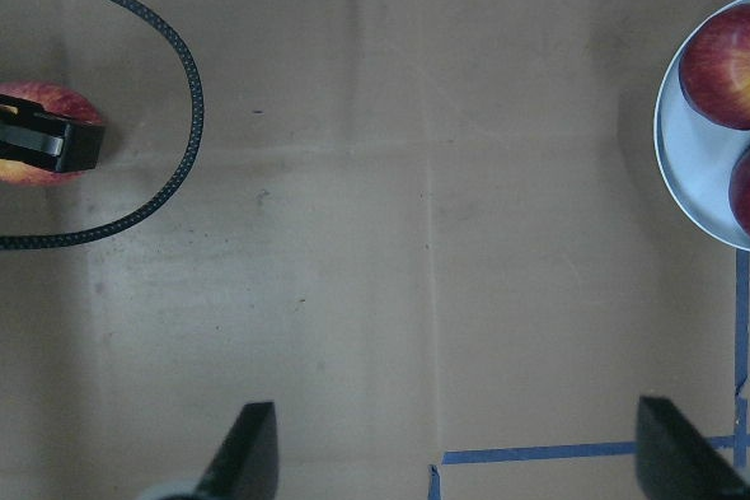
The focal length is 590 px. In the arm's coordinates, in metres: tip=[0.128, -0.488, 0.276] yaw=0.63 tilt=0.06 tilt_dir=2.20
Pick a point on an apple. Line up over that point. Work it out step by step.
Apple: at (746, 64)
Where the gripper would land: (427, 267)
Offset right in the image ~ 0.192 m
Offset up in the image ~ 0.130 m
Image right, in the arm's axes = (cos(yaw), sin(yaw)) = (cos(0.63), sin(0.63)) = (0.808, 0.589)
Image up, in the arm's axes = (-sin(yaw), cos(yaw)) = (-0.589, 0.808)
Move = offset right * image right + offset up * image up = 0.192 * (0.808, 0.589) + 0.130 * (-0.589, 0.808) = (0.079, 0.218) m
Target = tip + move = (0.128, -0.488) + (0.079, 0.218) = (0.207, -0.270) m
Distance to move = sqrt(0.079**2 + 0.218**2) = 0.232 m
Lined up before moving (within 0.02 m)? 0.232 >= 0.02, so no
